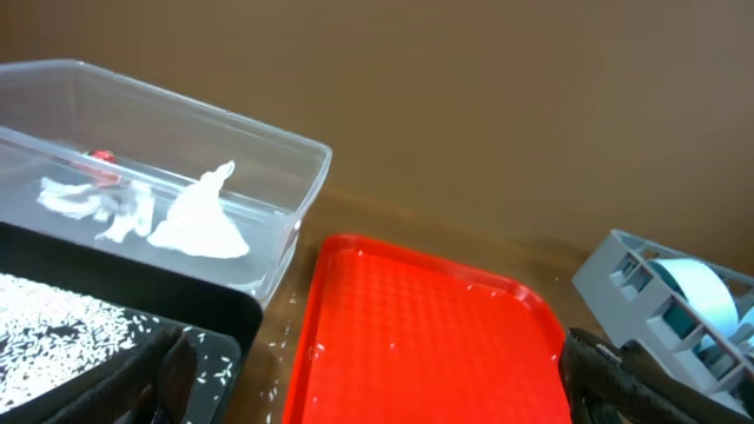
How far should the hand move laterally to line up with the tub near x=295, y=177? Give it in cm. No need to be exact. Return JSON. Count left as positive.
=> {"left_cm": 10}
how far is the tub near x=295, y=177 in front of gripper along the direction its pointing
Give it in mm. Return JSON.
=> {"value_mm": 356}
